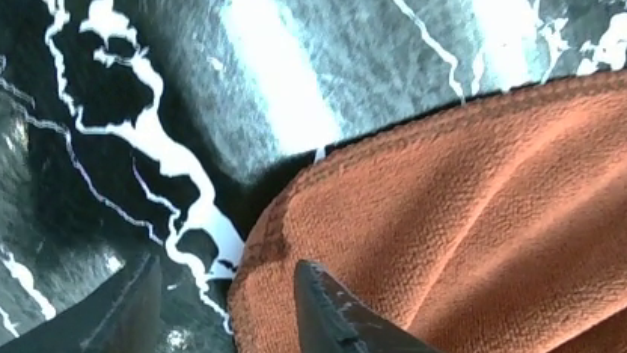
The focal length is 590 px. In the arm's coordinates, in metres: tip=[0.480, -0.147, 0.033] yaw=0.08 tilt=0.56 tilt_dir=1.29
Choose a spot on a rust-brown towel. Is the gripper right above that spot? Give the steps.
Rust-brown towel: pixel (528, 227)
Spot straight below the gripper: (213, 244)
Error right in the image ≈ 0.098 m
Error up in the image ≈ 0.000 m
Image right, in the arm's axes = (cos(yaw), sin(yaw)) = (cos(0.08), sin(0.08)) = (0.997, 0.080)
Image up, in the arm's axes = (-sin(yaw), cos(yaw)) = (-0.080, 0.997)
Move = error right · image right + error up · image up = 0.098 · (0.997, 0.080) + 0.000 · (-0.080, 0.997) = (0.098, 0.008) m
Target = tip + move = (0.480, -0.147) + (0.098, 0.008) = (0.578, -0.139) m
Length of the move = √(0.098² + 0.008²) = 0.098 m
Lined up (within 0.02 m)? 0.098 ≥ 0.02, so no
